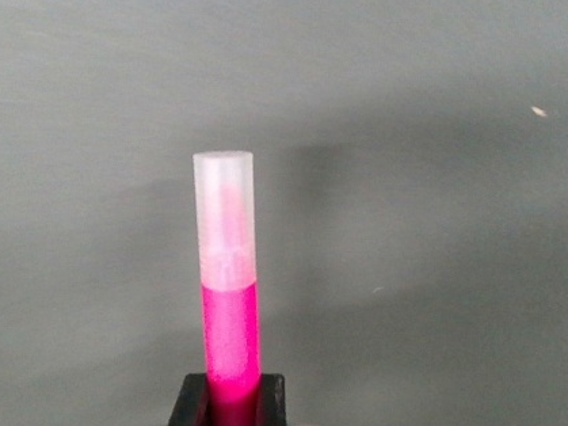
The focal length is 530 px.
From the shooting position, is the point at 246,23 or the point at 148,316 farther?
the point at 148,316

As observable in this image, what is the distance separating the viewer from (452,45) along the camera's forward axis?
0.186m

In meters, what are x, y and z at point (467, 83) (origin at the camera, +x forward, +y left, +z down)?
(0.189, -0.065, -0.046)

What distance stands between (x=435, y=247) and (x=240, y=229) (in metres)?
0.096

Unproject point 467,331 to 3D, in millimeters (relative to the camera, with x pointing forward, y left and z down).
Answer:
(216, -75, 49)

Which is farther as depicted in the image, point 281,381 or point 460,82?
point 460,82

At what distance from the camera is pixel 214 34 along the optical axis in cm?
18.0

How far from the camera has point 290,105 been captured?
0.617 feet

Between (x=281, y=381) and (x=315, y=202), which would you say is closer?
(x=281, y=381)

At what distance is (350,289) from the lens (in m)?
0.208

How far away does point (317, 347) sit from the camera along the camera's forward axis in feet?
0.702

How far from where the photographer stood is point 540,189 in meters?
0.201

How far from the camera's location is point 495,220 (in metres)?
0.204

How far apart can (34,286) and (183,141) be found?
0.083 meters

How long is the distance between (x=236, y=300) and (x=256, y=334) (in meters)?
0.014

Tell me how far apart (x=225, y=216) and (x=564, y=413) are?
0.615ft

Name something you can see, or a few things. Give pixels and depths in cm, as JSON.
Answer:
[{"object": "pink marker", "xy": [227, 320], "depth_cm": 14.3}]

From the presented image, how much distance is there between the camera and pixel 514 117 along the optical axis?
0.194m
